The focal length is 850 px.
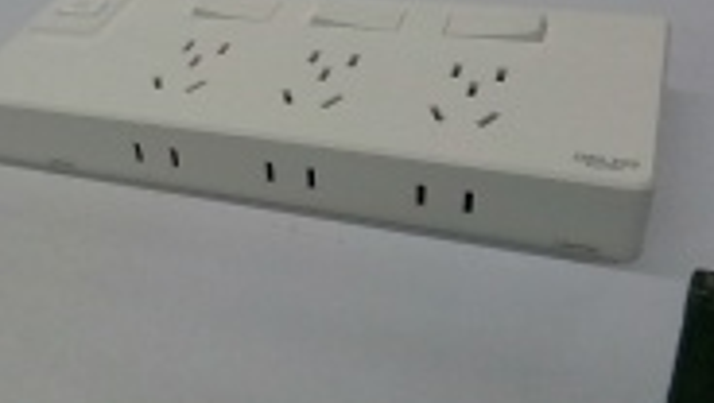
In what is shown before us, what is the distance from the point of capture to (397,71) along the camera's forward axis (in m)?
0.26

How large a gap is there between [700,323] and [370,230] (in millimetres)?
155

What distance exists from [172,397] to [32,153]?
0.11 metres

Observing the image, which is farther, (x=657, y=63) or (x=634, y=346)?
(x=657, y=63)

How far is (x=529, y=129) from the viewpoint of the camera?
0.24 meters

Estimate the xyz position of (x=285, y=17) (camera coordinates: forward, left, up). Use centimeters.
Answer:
(29.1, 2.5, 6.3)

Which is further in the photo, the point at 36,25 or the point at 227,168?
the point at 36,25

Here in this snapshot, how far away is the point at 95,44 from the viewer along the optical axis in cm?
28.5

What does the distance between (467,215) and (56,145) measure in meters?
0.13

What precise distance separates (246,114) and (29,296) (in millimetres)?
82

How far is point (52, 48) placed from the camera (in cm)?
28.5

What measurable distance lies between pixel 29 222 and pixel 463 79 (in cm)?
13.7

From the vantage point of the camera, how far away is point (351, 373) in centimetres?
20.3

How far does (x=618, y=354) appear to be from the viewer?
208 mm

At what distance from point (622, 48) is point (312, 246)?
4.26 inches

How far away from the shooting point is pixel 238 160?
0.811ft

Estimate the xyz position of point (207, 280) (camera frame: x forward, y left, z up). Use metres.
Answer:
(0.228, 0.041, -0.022)

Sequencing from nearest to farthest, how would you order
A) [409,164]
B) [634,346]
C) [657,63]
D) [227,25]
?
1. [634,346]
2. [409,164]
3. [657,63]
4. [227,25]

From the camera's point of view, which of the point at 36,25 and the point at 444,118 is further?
the point at 36,25

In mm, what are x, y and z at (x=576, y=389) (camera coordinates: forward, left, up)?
(200, -48, -43)

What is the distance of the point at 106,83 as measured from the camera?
265mm

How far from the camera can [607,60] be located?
261 mm

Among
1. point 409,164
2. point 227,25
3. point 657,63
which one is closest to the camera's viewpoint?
point 409,164
